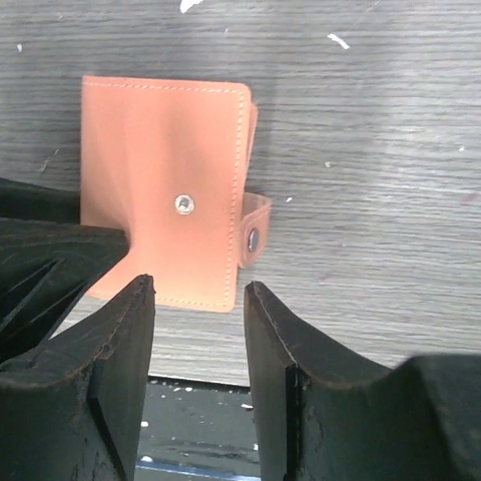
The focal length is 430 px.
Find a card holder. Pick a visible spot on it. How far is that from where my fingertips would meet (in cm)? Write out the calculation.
Where the fingertips would meet: at (197, 291), depth: about 14.9 cm
Card holder: at (165, 170), depth: about 18.9 cm
Ahead = object depth - fingertip depth = 18.9 - 14.9 = 4.0 cm
Right of the fingertips: about -1.5 cm
Down from the fingertips: about -4.8 cm
Distance = sqrt(ahead^2 + right^2 + down^2) = sqrt(4.0^2 + (-1.5)^2 + (-4.8)^2) = 6.4 cm
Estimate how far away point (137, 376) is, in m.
0.113
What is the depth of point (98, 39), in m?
0.194
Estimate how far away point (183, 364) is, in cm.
24.3
